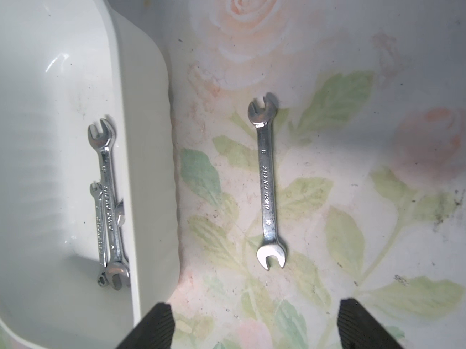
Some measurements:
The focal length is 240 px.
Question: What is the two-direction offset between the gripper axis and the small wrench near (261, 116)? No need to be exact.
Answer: 9 mm right; 42 mm up

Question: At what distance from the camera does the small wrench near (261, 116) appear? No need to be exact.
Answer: About 177 mm

